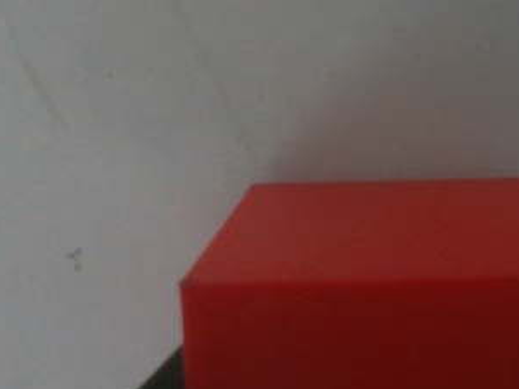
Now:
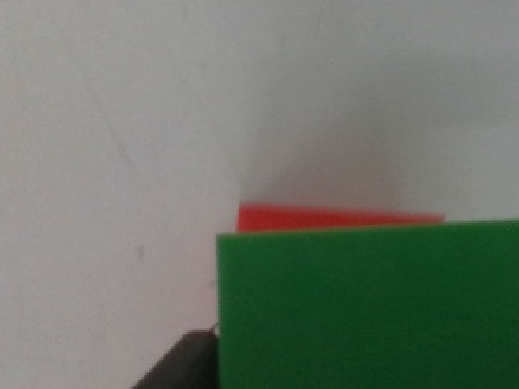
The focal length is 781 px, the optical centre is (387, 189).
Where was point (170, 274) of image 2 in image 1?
[121, 294]
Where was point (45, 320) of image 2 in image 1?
out of view
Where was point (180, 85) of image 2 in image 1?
out of view
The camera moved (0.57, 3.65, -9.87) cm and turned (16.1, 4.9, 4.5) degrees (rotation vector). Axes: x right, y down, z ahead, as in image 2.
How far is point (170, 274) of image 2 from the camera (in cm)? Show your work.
Match in image 1: (121, 294)
Lens distortion: small
With the camera's turn undone = (121, 294) rotated by (-16.1, -4.9, -4.5) degrees = (36, 568)
Disparity in y = 568 - 274 = 294 px
Pixels from centre = 568 - 189 = 379 px
Depth = (focal length * move down - pixels from centre * move ahead) / disparity = (781 * 3.65 - 379 * (-9.87)) / 294 = (2850.65 - (-3740.73)) / 294 = 6591.38 / 294 = 22.4 cm
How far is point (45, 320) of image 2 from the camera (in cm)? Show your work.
Match in image 1: out of view, so can't triangulate
Depth: about 21.8 cm
